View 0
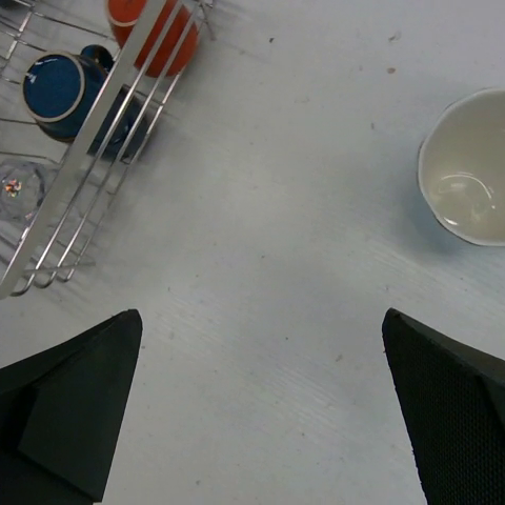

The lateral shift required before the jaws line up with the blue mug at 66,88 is 5 inches to the left.
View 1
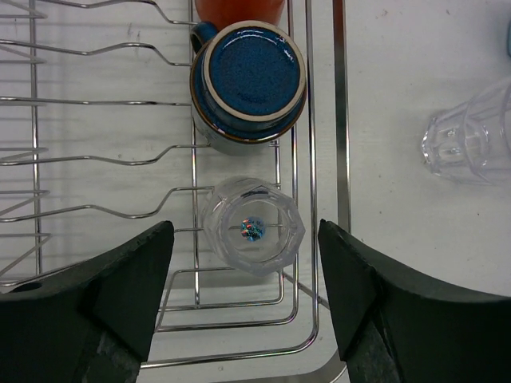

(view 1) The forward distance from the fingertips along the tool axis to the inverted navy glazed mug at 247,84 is 2 inches.
